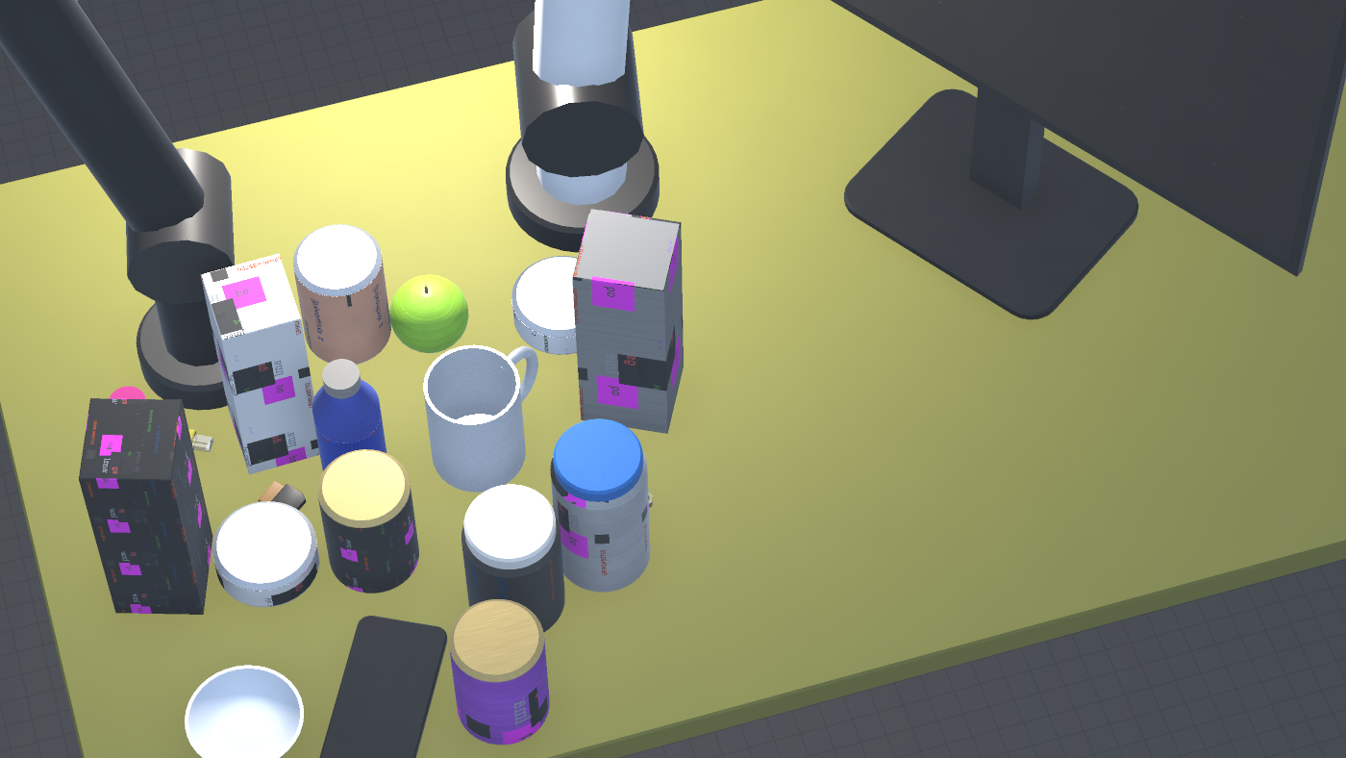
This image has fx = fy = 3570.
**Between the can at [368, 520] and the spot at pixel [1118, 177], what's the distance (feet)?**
2.5 feet

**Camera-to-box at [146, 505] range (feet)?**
9.1 feet

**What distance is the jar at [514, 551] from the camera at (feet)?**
9.2 feet

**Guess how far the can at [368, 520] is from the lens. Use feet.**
9.3 feet

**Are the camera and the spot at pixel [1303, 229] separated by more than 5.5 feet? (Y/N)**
Y

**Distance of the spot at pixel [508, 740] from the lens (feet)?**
9.3 feet

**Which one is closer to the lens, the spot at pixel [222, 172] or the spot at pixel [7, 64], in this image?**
The spot at pixel [222, 172]

